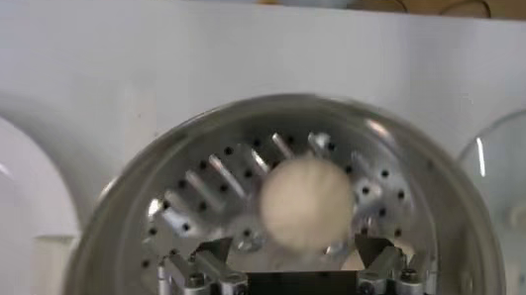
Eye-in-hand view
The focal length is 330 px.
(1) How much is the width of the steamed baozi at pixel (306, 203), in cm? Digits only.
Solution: 7
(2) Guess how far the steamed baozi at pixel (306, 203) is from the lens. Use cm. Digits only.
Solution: 23
